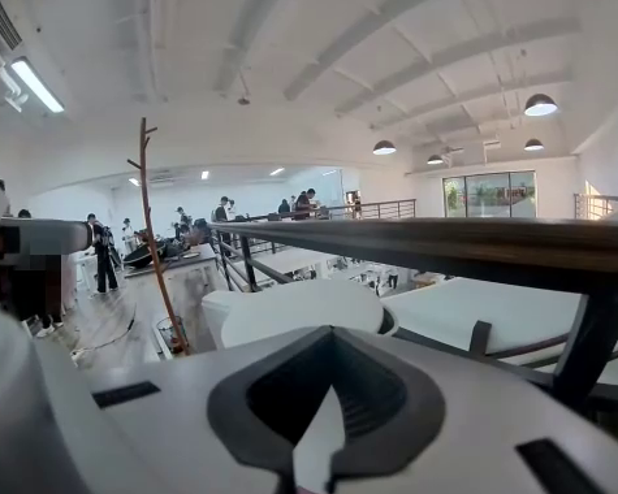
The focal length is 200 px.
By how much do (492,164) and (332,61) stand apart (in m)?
4.91

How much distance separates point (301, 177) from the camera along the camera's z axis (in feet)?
18.04

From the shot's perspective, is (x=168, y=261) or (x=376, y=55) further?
(x=376, y=55)

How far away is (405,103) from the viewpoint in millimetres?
3836

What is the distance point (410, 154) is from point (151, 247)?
22.813 feet

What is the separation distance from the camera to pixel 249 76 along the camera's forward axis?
2.96 meters

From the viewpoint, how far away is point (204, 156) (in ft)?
11.54

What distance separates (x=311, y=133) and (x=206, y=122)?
240.6cm

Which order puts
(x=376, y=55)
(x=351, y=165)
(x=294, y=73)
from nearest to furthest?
(x=376, y=55)
(x=294, y=73)
(x=351, y=165)

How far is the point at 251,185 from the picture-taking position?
16.506 feet

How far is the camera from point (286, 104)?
12.955 ft

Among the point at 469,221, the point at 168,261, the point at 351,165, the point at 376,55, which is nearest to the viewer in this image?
the point at 469,221

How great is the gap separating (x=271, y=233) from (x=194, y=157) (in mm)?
3801

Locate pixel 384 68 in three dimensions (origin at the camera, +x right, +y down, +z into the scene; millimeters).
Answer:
(1386, -3530, 2821)

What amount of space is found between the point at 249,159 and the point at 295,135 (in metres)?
1.26

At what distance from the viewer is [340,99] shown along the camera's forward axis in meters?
4.02

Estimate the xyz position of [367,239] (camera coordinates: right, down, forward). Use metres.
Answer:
(0.106, -0.013, 0.345)

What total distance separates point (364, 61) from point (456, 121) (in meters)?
3.47

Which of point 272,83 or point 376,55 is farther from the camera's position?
point 272,83

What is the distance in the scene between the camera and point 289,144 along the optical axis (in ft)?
13.94

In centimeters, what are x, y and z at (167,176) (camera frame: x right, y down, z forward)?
(-356.1, -168.3, 425.9)

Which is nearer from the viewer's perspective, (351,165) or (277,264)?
(277,264)

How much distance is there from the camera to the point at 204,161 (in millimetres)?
3546
